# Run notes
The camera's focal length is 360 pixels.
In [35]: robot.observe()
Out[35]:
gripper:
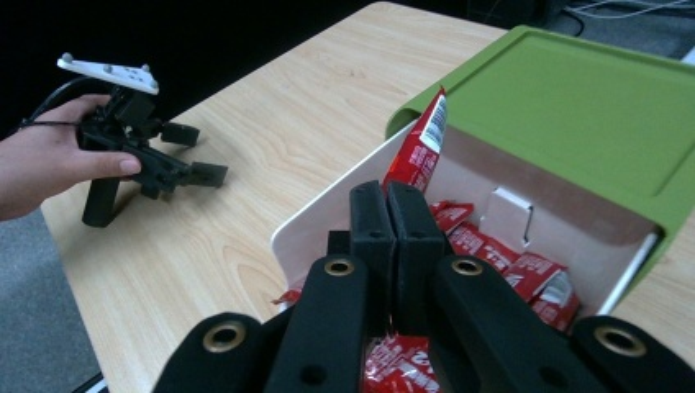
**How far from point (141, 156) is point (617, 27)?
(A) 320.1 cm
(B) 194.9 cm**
(B)

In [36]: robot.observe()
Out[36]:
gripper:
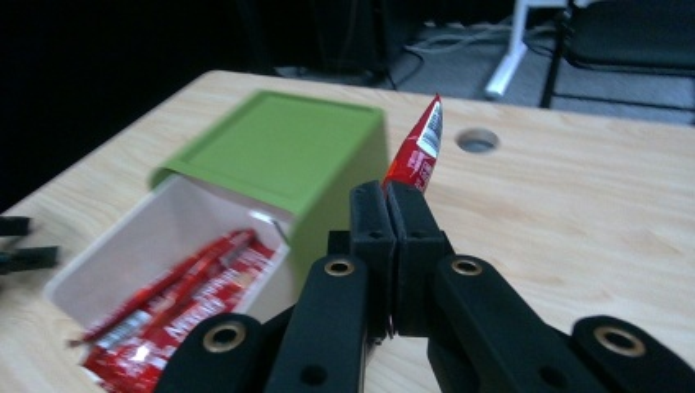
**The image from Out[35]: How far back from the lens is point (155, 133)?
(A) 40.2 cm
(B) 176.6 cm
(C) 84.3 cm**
(A)

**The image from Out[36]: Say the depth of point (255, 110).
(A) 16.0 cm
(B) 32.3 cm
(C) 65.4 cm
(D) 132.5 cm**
(B)

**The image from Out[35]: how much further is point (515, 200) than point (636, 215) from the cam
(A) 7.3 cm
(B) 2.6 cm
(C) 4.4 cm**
(A)

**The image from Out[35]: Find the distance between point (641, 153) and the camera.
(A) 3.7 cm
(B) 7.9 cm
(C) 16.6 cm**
(C)

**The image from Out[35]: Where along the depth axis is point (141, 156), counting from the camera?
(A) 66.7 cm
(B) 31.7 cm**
(B)

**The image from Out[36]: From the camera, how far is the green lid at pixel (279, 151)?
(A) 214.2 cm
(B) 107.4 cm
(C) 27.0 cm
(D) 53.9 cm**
(C)

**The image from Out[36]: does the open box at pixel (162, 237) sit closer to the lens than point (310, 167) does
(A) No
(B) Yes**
(A)

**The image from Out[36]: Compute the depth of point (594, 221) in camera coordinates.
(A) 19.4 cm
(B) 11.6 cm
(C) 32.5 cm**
(C)

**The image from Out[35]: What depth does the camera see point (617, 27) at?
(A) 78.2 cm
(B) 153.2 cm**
(B)

